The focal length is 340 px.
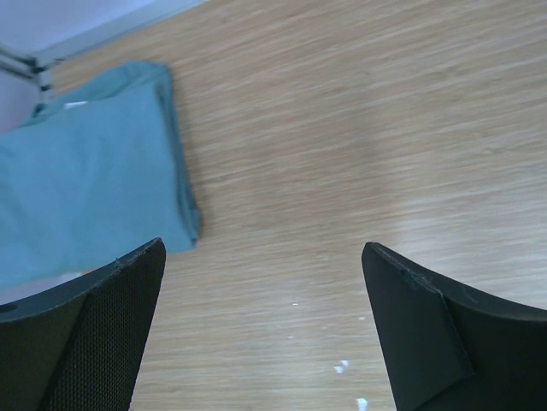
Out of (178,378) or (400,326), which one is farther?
(178,378)

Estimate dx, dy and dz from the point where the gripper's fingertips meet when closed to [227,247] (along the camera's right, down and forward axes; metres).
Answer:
(-0.051, 0.029, 0.240)

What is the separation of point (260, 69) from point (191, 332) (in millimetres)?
318

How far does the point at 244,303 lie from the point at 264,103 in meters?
0.227

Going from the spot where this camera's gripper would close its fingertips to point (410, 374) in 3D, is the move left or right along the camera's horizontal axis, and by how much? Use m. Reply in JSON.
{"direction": "right", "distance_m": 0.045}

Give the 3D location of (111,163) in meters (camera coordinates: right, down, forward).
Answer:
(-0.179, -0.049, 0.367)

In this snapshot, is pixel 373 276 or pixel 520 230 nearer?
pixel 373 276

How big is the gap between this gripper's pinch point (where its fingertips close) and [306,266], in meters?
0.221

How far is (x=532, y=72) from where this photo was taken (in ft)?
0.981

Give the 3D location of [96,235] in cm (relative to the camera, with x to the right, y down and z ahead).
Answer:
(-19.1, 3.0, 35.8)

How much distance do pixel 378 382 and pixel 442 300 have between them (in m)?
0.306

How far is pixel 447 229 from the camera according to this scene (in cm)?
32.1

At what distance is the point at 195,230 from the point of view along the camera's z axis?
36.7 cm

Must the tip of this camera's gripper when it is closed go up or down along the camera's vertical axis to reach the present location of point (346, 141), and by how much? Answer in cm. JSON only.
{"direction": "up", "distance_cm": 8.6}

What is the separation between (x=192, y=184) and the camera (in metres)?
0.403

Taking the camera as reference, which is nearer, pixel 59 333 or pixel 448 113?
pixel 59 333

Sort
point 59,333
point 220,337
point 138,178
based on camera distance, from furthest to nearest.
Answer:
point 220,337, point 138,178, point 59,333

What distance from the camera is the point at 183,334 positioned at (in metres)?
0.408

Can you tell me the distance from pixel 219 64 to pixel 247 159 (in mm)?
118

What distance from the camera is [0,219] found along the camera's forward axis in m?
0.392

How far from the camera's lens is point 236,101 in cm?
38.5

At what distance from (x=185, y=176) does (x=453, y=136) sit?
28.8 cm

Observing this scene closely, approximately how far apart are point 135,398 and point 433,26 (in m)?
0.550

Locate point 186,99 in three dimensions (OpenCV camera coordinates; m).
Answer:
(-0.106, -0.130, 0.404)

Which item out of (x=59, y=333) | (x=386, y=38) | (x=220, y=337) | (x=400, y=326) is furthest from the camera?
(x=220, y=337)

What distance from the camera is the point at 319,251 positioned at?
35.8cm

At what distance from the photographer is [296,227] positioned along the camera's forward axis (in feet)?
1.199
